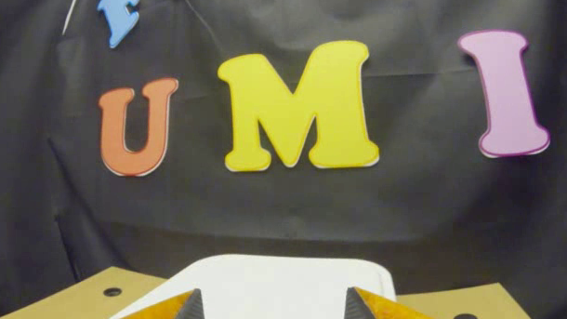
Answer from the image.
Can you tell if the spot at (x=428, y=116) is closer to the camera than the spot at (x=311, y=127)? yep
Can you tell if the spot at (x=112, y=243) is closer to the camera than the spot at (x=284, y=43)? nope
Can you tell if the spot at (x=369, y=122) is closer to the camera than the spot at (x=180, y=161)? yep
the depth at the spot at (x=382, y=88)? 57.3 cm
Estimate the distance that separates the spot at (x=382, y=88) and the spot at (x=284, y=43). 24.9 cm
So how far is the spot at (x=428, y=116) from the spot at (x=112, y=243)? 100.2 cm
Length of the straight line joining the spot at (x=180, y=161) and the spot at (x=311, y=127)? 35.1 cm
